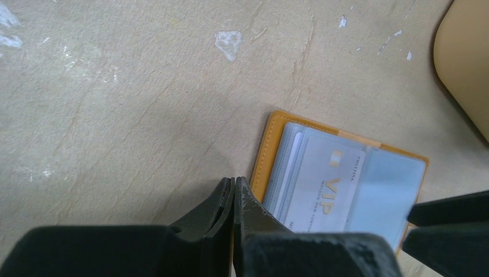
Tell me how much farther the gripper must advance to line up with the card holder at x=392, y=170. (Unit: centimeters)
Approx. 3.2 cm.
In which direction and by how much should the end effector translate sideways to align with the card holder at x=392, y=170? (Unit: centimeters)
Right 12.2 cm.
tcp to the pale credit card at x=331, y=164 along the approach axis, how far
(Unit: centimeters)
Approx. 1.9 cm.
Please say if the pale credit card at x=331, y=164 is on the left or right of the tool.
Right.
